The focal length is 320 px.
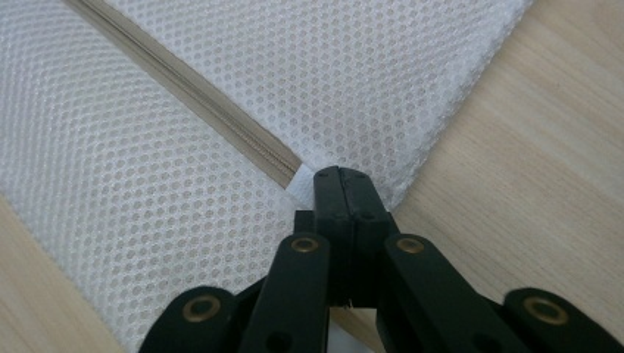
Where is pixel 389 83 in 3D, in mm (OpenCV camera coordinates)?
(24, -29, 100)

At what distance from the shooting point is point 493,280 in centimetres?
10.0

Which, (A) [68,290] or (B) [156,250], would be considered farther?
(A) [68,290]

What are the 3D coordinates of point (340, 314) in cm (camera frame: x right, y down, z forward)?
(0.9, 4.4, 10.1)

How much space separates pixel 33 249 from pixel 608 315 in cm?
19.8

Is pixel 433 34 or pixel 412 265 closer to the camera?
pixel 412 265

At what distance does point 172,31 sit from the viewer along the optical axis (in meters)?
0.13

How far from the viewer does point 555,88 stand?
4.30 inches

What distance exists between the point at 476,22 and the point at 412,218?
0.07 meters

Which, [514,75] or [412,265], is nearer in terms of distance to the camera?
[412,265]

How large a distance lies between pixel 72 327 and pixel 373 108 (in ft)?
0.43

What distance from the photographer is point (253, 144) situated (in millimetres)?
117

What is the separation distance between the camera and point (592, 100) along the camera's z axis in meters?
0.11

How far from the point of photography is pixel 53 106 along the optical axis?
0.13 meters

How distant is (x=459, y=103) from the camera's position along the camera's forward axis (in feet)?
0.36

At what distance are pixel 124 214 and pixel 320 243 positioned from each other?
69mm

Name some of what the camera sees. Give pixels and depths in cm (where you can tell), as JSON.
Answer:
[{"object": "mesh bag", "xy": [146, 183]}, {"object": "zipper", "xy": [190, 91], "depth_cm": 12.7}]

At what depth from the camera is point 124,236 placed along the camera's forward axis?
10.0cm
